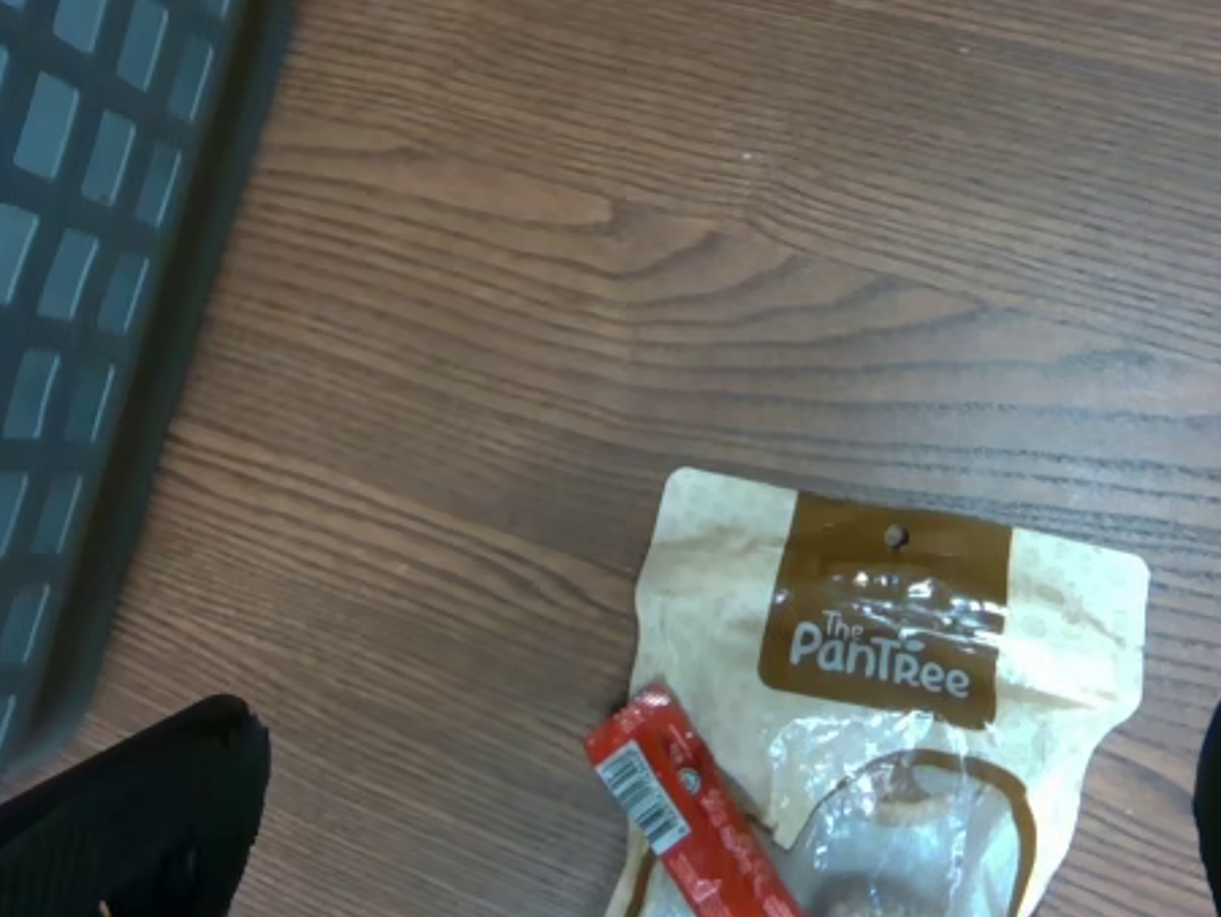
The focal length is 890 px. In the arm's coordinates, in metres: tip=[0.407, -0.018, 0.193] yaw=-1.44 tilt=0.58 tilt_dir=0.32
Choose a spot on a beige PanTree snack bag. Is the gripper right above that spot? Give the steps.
Beige PanTree snack bag: at (891, 649)
Where the gripper would land: (787, 610)
Gap right in the picture ≈ 0.032 m
Gap up in the picture ≈ -0.011 m
Picture right, in the arm's axes = (cos(yaw), sin(yaw)) = (cos(-1.44), sin(-1.44)) = (0.130, -0.991)
Picture up, in the arm's axes = (-sin(yaw), cos(yaw)) = (0.991, 0.130)
Move = gap right × picture right + gap up × picture up = 0.032 × (0.130, -0.991) + (-0.011) × (0.991, 0.130) = (-0.007, -0.033) m
Goal = tip + move = (0.407, -0.018) + (-0.007, -0.033) = (0.400, -0.051) m
Distance to move = √((-0.007)² + (-0.033)²) = 0.034 m
Lined up (within 0.02 m)? 0.034 ≥ 0.02, so no
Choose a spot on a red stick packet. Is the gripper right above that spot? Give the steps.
Red stick packet: at (649, 758)
Where the gripper would land: (787, 610)
Gap right in the picture ≈ -0.043 m
Gap up in the picture ≈ -0.047 m
Picture right, in the arm's axes = (cos(yaw), sin(yaw)) = (cos(-1.44), sin(-1.44)) = (0.130, -0.991)
Picture up, in the arm's axes = (-sin(yaw), cos(yaw)) = (0.991, 0.130)
Move = gap right × picture right + gap up × picture up = -0.043 × (0.130, -0.991) + (-0.047) × (0.991, 0.130) = (-0.052, 0.037) m
Goal = tip + move = (0.407, -0.018) + (-0.052, 0.037) = (0.355, 0.019) m
Distance to move = √((-0.052)² + 0.037²) = 0.064 m
Lined up (within 0.02 m)? 0.064 ≥ 0.02, so no
